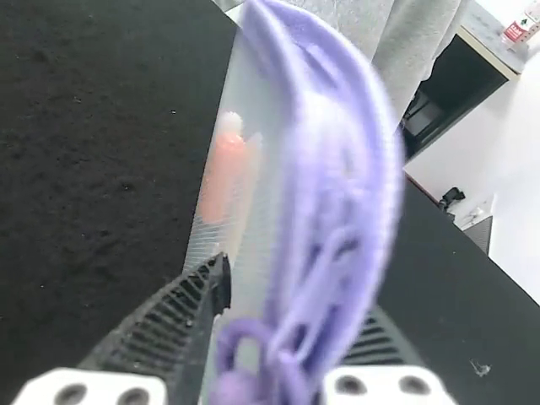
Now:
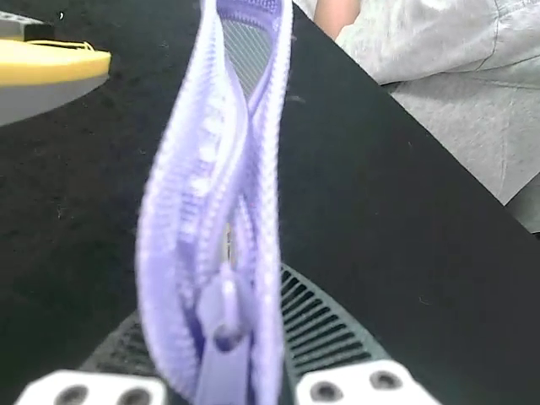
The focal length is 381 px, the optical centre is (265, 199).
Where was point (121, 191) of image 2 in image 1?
[61, 132]
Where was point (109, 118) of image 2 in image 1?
[41, 70]
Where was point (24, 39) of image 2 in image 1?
out of view
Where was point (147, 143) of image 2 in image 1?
[82, 93]
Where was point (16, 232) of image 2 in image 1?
out of view
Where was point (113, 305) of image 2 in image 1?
[63, 228]
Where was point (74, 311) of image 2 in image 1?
[23, 233]
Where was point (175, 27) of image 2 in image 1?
[100, 1]
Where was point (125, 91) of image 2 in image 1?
[55, 49]
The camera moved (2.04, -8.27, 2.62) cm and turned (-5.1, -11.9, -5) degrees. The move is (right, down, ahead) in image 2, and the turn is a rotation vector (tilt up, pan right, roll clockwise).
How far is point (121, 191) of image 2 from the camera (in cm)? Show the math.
In image 1: (61, 132)
Lens distortion: small
With the camera's turn undone = (61, 132) rotated by (5.1, 11.9, 5) degrees = (158, 90)
Shift in y = 90 - 191 = -101 px
Pixels from centre = 90 - 199 = -109 px
Depth = (focal length * move down - pixels from centre * move ahead) / shift = (381 * (-8.27) - (-109) * 2.62) / (-101) = (-3150.87 - (-285.58)) / (-101) = -2865.29 / (-101) = 28.4 cm
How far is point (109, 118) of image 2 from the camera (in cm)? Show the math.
In image 1: (41, 70)
Lens distortion: small
With the camera's turn undone = (41, 70) rotated by (5.1, 11.9, 5) degrees = (144, 30)
Shift in y = 30 - 118 = -88 px
Pixels from centre = 30 - 199 = -169 px
Depth = (focal length * move down - pixels from centre * move ahead) / shift = (381 * (-8.27) - (-169) * 2.62) / (-88) = (-3150.87 - (-442.78)) / (-88) = -2708.09 / (-88) = 30.8 cm
